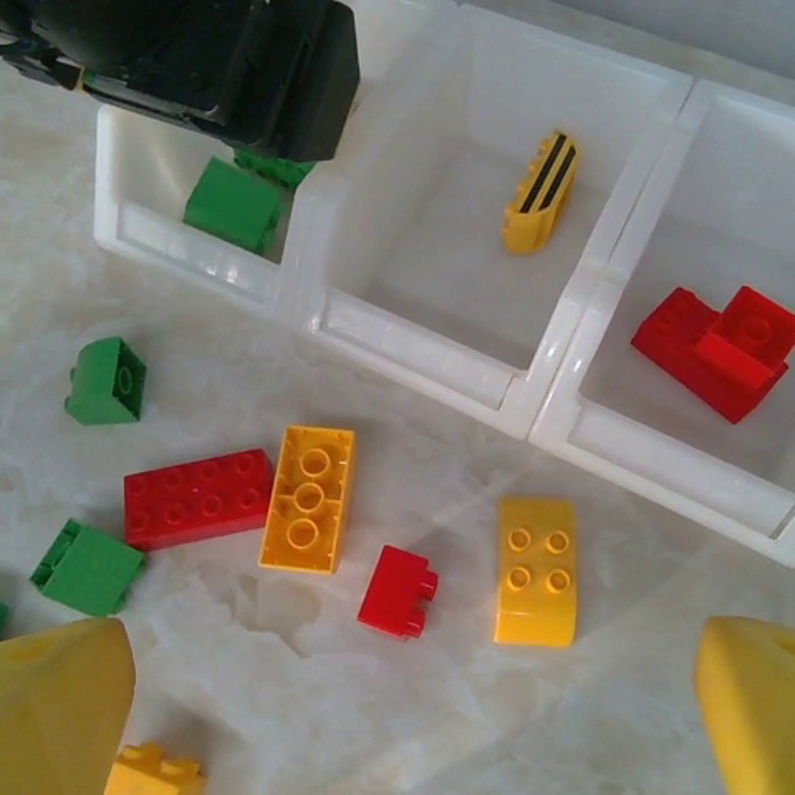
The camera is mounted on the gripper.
(1) right or left: where does the yellow brick at (317, 462) have to go to get to the white three-compartment tray at (714, 189)?
Solution: right
(2) Relative to the gripper, is the red lego at (209, 497) on the right or the left in this photo?
Solution: left
(3) Judging by the image, which way, down or up, should the white three-compartment tray at (714, 189) go to reach the yellow brick at (317, 462)?
Solution: down
